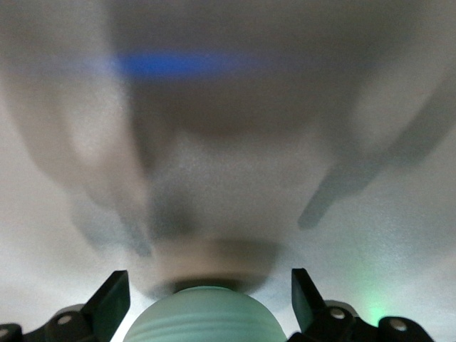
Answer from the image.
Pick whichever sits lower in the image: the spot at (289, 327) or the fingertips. The spot at (289, 327) is lower in the image.
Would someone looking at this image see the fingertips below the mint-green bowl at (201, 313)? No.
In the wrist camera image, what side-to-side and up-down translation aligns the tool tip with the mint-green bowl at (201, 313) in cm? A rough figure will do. 0 centimeters to the left; 1 centimeter down.
